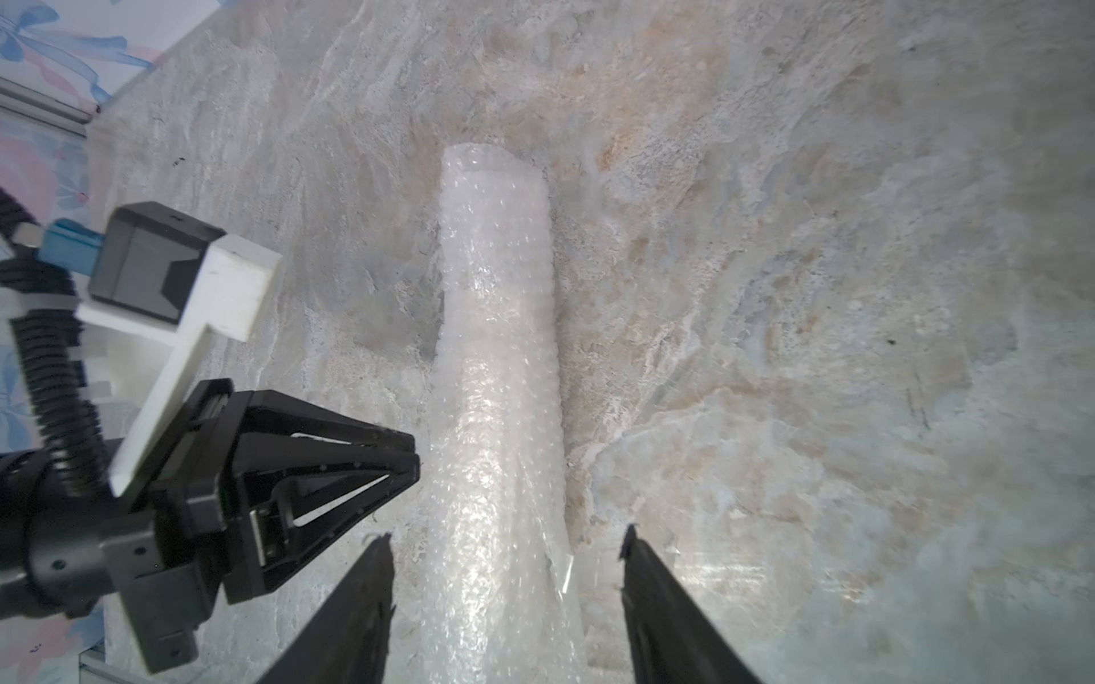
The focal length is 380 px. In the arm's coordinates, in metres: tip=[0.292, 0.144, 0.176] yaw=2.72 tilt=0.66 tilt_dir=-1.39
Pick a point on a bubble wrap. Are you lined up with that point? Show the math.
Bubble wrap: pixel (515, 497)
Going straight down, the gripper lands at: (633, 445)
Gap right in the picture: about -0.053 m
Gap up in the picture: about -0.021 m
Picture right, in the arm's axes = (cos(yaw), sin(yaw)) = (cos(2.72), sin(2.72)) = (-0.912, 0.409)
Picture up, in the arm's axes = (-sin(yaw), cos(yaw)) = (-0.409, -0.912)
Move = gap right * picture right + gap up * picture up = -0.053 * (-0.912, 0.409) + (-0.021) * (-0.409, -0.912) = (0.057, -0.003) m
New position = tip + move = (0.292, 0.144) + (0.057, -0.003) = (0.349, 0.141) m
Length of the move = sqrt(0.057^2 + (-0.003)^2) = 0.057 m
Lined up (within 0.02 m)? 0.057 >= 0.02, so no
